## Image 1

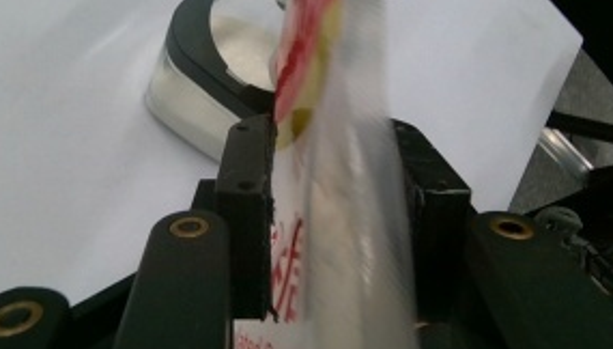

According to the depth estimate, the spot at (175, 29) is 18.2 centimeters from the camera.
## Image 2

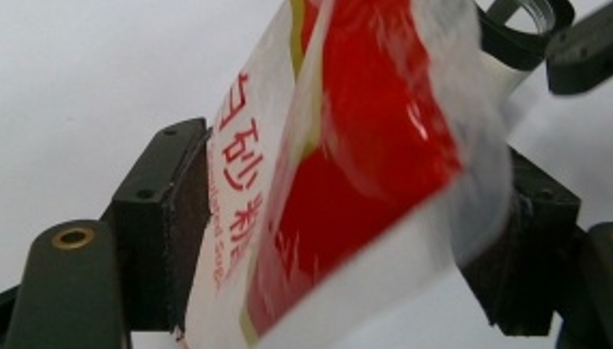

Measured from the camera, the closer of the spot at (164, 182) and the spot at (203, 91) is the spot at (164, 182).
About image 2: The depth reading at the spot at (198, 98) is 28.4 centimeters.
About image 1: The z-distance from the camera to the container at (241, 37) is 28.6 centimeters.
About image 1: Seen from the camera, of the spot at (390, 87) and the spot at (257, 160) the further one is the spot at (390, 87).
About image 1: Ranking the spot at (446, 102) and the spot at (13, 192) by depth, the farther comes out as the spot at (446, 102).
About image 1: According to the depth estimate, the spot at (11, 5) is 22.9 centimeters from the camera.
